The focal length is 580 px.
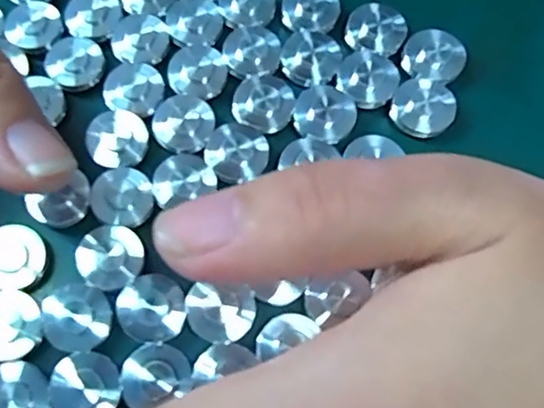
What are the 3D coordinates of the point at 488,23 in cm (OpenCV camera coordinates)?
(5.7, -4.9, 16.6)

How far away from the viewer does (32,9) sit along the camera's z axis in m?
0.150

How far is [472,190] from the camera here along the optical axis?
0.335 feet

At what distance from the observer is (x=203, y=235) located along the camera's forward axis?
95mm

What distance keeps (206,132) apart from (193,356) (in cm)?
5.3

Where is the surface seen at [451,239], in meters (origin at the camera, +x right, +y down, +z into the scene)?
(0.029, 0.006, 0.100)

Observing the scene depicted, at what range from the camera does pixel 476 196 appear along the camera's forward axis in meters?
0.102

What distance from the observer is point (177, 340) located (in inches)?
4.98

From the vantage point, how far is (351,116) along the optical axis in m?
0.147

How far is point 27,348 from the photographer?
0.123 meters

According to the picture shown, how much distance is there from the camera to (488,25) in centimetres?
16.6

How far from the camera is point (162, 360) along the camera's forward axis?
0.125 meters

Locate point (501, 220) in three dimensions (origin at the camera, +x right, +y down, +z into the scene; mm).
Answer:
(36, 2, 100)
